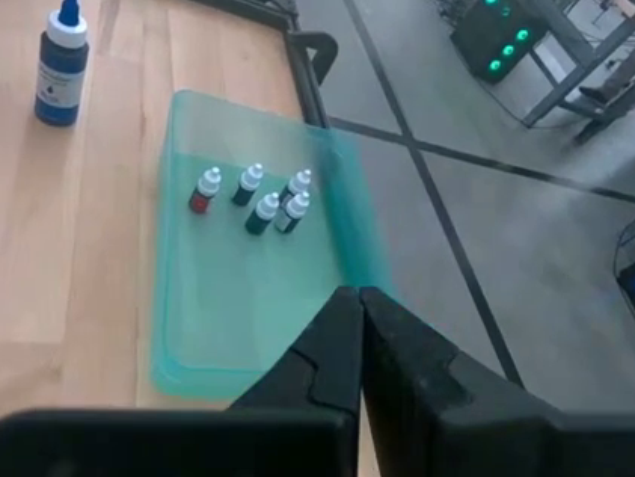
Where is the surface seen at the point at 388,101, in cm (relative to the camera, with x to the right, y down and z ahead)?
(38.4, -74.5, 266.9)

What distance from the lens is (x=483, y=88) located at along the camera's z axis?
11.256 feet

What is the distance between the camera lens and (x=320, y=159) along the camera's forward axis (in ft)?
1.66

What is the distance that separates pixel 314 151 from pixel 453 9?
162.84 inches

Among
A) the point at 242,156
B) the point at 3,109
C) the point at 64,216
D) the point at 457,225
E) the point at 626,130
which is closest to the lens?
the point at 64,216

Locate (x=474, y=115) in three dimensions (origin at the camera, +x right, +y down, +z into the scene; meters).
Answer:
(0.983, -0.774, 3.092)

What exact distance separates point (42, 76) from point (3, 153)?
69 millimetres

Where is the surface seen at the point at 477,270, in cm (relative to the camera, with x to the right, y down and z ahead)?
(68.4, 13.8, 212.4)

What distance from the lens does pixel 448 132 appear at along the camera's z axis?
9.164 ft

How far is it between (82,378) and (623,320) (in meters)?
2.73

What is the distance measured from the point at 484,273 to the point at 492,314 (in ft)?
0.67

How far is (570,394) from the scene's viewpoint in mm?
1936

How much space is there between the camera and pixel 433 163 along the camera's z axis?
250.0cm

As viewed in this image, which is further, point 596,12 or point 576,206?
point 596,12

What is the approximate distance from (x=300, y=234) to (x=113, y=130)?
200 mm

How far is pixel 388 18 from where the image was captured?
3.39 m

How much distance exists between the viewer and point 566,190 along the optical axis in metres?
3.05

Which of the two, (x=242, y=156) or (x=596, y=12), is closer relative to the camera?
(x=242, y=156)

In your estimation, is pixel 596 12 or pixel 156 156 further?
pixel 596 12

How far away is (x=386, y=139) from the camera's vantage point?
242.8cm

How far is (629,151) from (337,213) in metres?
4.39

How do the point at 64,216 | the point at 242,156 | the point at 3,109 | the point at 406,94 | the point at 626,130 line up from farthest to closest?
the point at 626,130 → the point at 406,94 → the point at 242,156 → the point at 3,109 → the point at 64,216

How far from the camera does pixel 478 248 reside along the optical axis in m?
2.23
